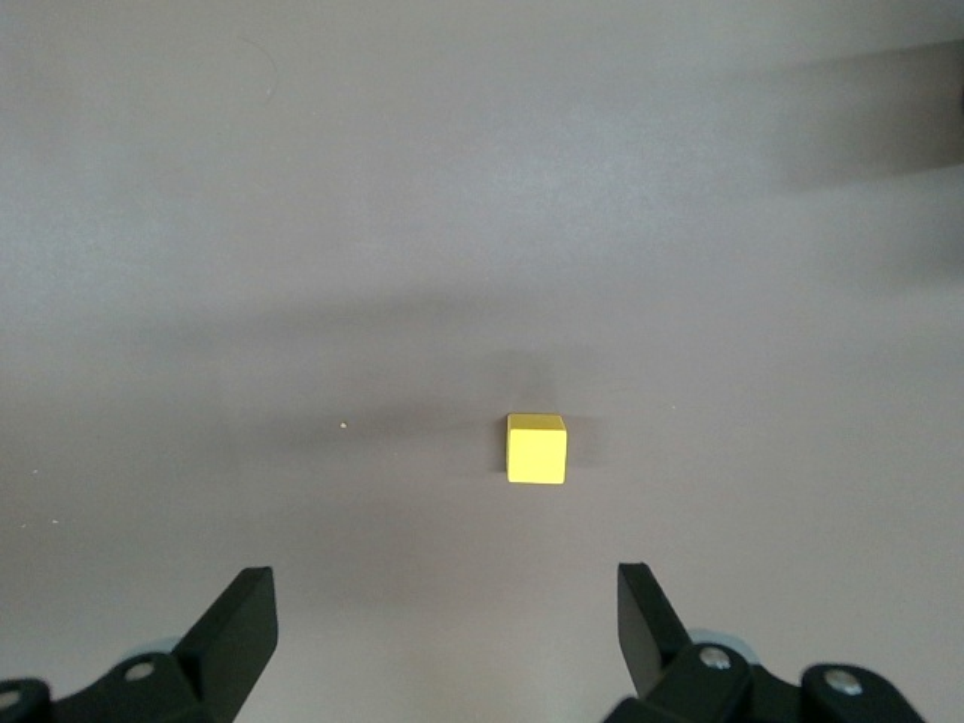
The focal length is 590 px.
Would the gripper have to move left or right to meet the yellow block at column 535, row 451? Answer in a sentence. In this image, the yellow block at column 535, row 451 sits on the gripper's right.
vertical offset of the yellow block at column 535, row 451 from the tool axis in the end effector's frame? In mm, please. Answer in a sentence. The TCP, moving up or down in gripper coordinates to center on the yellow block at column 535, row 451, needs to go 57 mm down.
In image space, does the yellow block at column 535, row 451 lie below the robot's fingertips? No.
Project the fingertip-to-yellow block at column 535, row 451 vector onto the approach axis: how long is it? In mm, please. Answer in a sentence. Ignoring sideways offset, the yellow block at column 535, row 451 is ahead of the fingertips along the gripper's axis by 344 mm.
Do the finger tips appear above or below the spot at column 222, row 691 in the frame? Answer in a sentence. The finger tips appear above the spot at column 222, row 691 in the frame.
